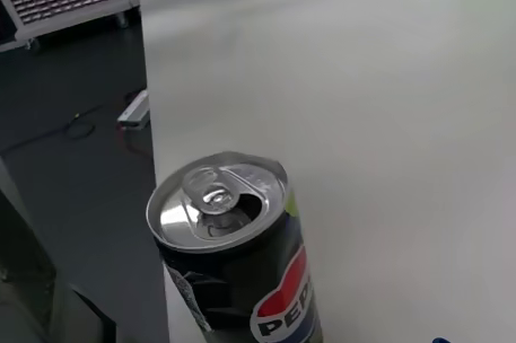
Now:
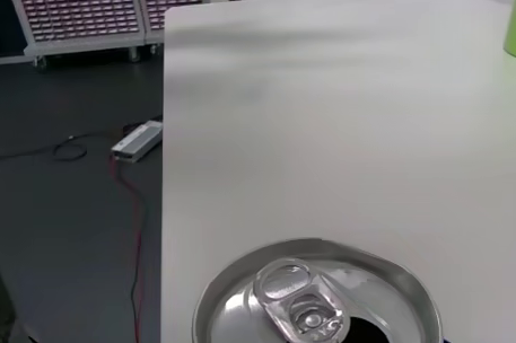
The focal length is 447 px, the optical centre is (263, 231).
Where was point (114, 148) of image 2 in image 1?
[120, 118]
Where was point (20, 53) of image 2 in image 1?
[12, 39]
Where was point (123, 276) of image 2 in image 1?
[150, 238]
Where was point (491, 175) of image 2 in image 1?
[433, 86]
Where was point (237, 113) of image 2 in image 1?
[211, 67]
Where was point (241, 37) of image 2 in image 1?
out of view
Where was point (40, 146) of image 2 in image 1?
[49, 128]
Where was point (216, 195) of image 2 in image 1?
[197, 143]
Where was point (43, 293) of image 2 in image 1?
[80, 265]
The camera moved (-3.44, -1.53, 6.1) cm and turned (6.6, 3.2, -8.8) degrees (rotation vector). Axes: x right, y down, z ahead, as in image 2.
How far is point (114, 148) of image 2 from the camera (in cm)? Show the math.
Same point in image 1: (120, 118)
Lens distortion: small
With the camera's turn undone = (120, 118) rotated by (-6.6, -3.2, 8.8) degrees = (111, 148)
Shift in x = 111 - 114 = -3 px, too small to triangulate
Depth ≈ 212.8 cm
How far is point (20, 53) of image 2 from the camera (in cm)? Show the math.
Same point in image 1: (12, 39)
Lens distortion: small
With the camera's turn undone = (12, 39) rotated by (-6.6, -3.2, 8.8) degrees = (19, 56)
Shift in y = 56 - 53 = 3 px, too small to triangulate
Depth ≈ 334.3 cm
